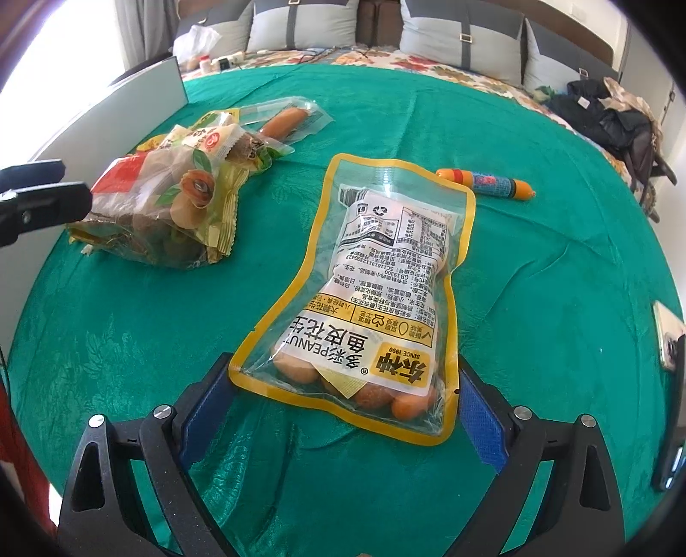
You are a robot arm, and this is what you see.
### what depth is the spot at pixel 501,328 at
12.0 centimeters

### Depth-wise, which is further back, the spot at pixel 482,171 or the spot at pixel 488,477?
The spot at pixel 482,171

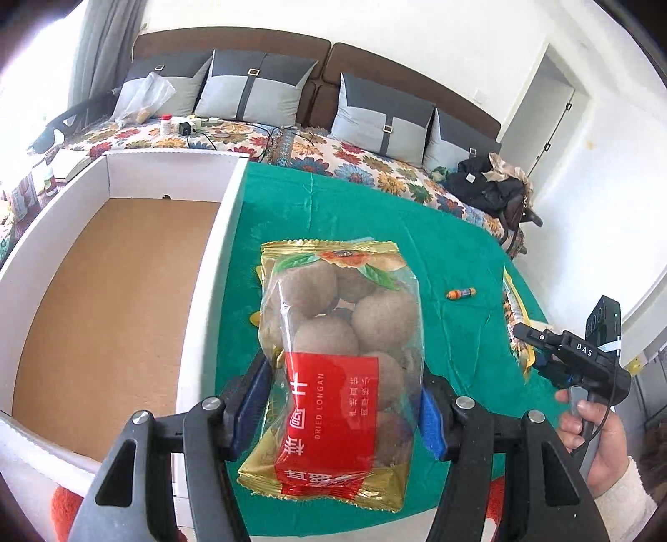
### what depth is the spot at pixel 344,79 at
104.1 centimeters

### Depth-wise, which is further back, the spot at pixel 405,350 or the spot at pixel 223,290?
The spot at pixel 223,290

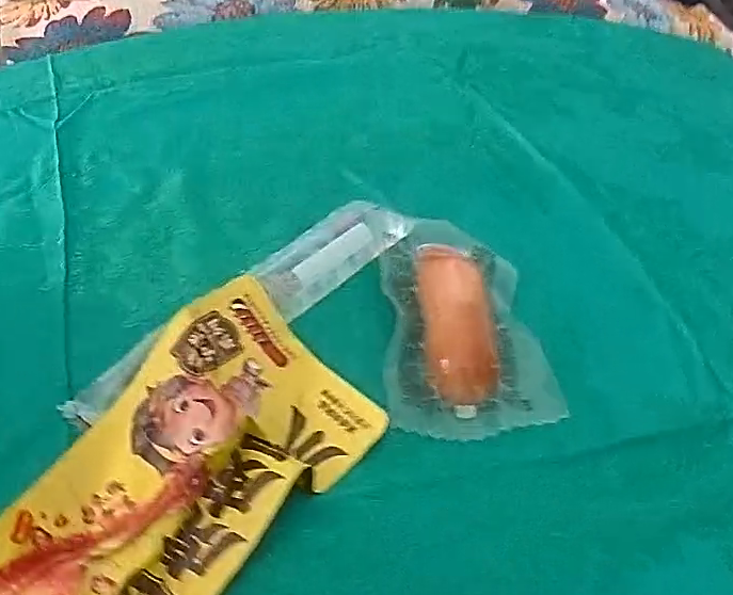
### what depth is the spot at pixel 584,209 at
30.4 centimeters

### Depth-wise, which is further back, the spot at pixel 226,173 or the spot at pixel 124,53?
The spot at pixel 124,53

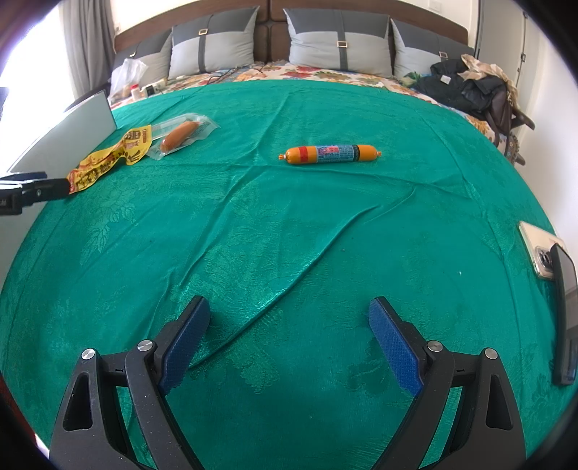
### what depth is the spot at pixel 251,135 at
23.4 centimeters

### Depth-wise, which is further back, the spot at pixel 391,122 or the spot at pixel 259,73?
The spot at pixel 259,73

